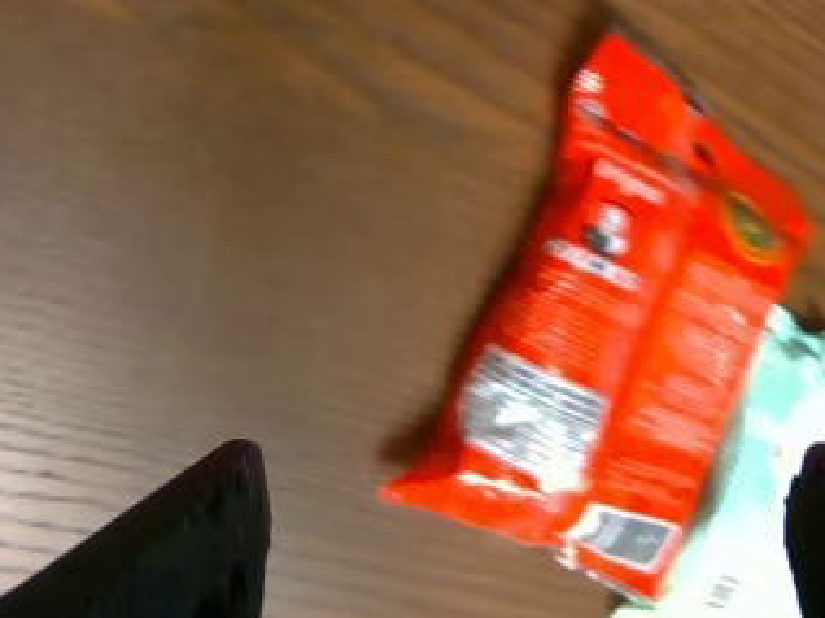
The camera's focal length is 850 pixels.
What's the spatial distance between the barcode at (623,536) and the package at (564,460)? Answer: Somewhere around 0.042 meters.
